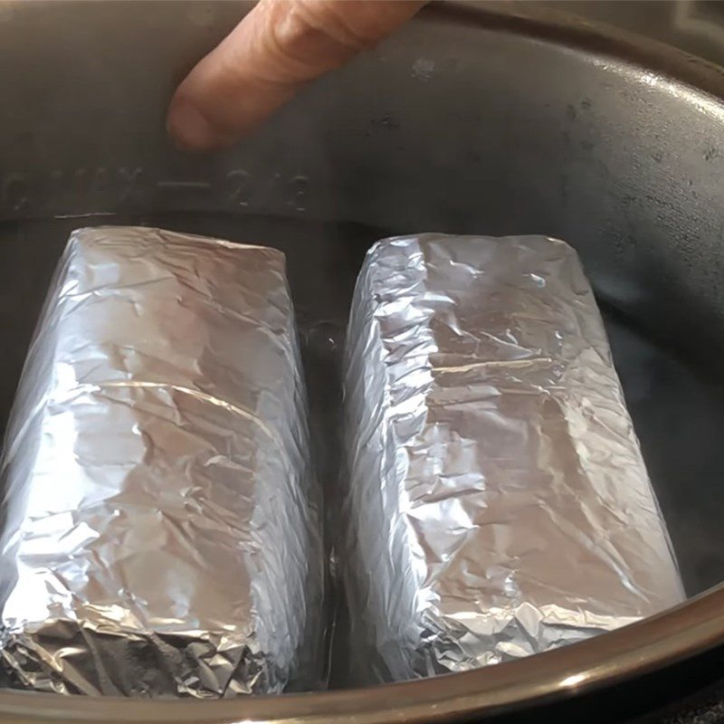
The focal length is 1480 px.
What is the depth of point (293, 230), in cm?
44.7
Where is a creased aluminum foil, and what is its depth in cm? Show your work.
Pixel: (489, 462)
Opposite edges: (463, 238), (510, 658)
Span in pixels = √((510 − 463)² + (658 − 238)²) = 423 px
True span ≈ 9.5 cm
Distance from the camera = focal length × true span ÷ span in pixels = 1480 × 9.5 ÷ 423 = 33.2 cm
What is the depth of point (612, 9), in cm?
45.5
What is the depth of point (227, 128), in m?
0.419
